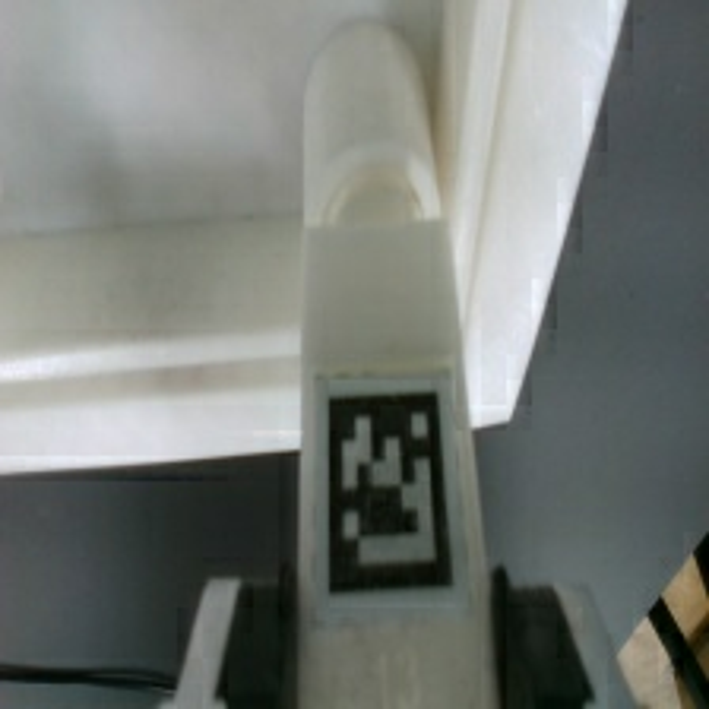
How far away from the viewer does the surface at x=147, y=406 sit? (in m) Roughly is fine. Number only. 0.15
What's the as-the-crow-flies distance from the surface at x=359, y=188 to the surface at x=264, y=83? (in m) Roughly is fine. Number only. 0.04
Of the surface at x=264, y=83 and the surface at x=618, y=387, which lies nearer to the camera? surface at x=264, y=83
How far from the camera would you say the surface at x=359, y=188 is? (in m) Roughly is fine. Number only. 0.12
Estimate the camera's range to the surface at x=216, y=352. (in m) Roughly is fine. Number only. 0.14
